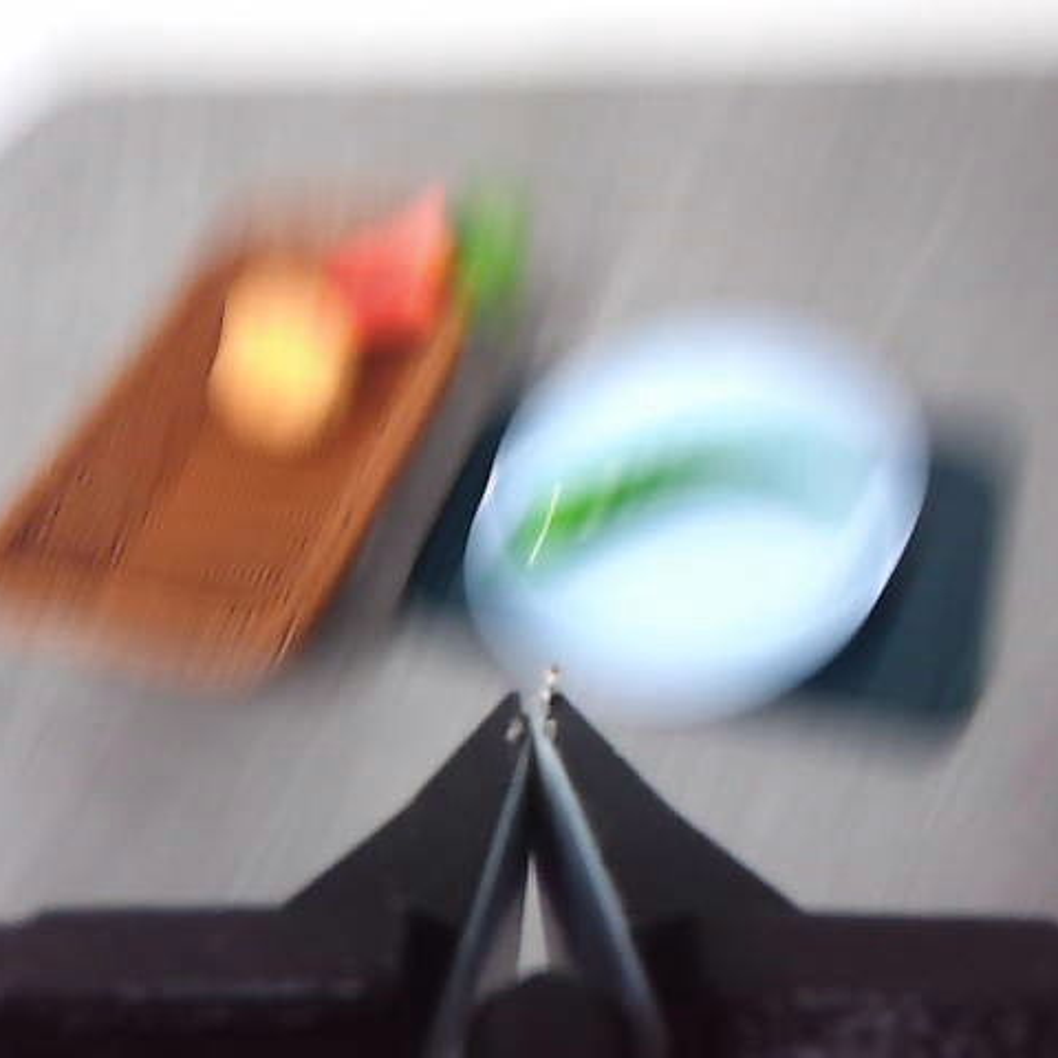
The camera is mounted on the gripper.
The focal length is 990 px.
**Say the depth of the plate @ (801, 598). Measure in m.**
0.433 meters

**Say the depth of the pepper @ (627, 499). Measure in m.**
0.484 meters

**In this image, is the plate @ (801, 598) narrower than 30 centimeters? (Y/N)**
Y

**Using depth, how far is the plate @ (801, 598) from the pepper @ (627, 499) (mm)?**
98 millimeters

